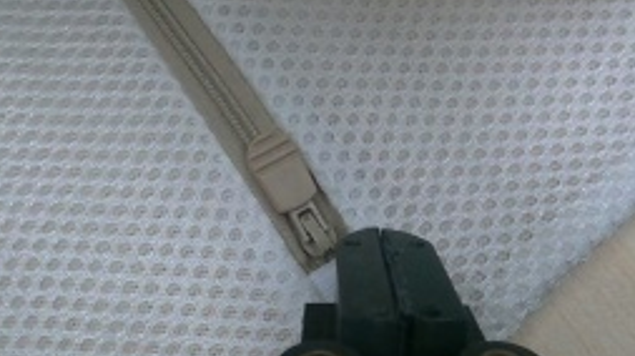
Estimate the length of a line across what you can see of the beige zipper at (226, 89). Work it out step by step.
Physical size ≈ 1.2 cm
Endpoints: (200, 107), (244, 78)
Size in the image = √((244 - 200)² + (107 - 78)²) = 53 px
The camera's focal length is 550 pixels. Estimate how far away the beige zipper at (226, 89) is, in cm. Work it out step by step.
Depth = focal length × physical size / size in the image = 550 × 1.2 / 53 = 12.5 cm
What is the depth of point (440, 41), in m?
0.124
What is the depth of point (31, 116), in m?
0.111
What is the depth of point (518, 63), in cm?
12.2
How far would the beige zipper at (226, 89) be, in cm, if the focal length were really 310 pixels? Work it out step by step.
Depth = focal length × physical size / size in the image = 310 × 1.2 / 53 = 7.0 cm
